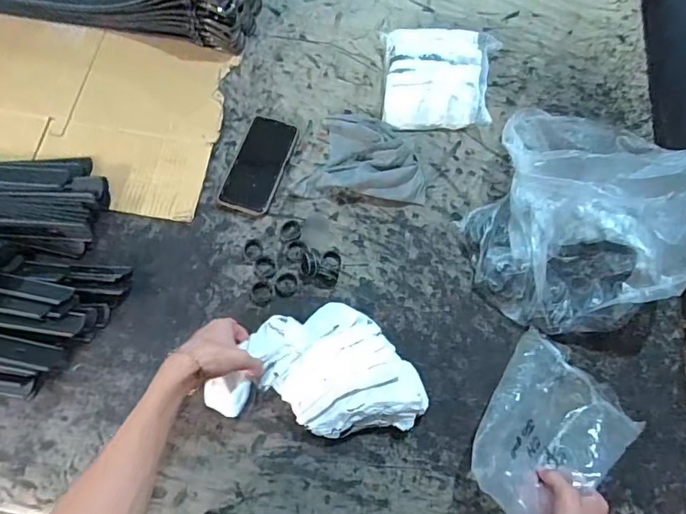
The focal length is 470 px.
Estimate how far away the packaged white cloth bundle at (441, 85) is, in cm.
76.9
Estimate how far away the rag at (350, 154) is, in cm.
72.2
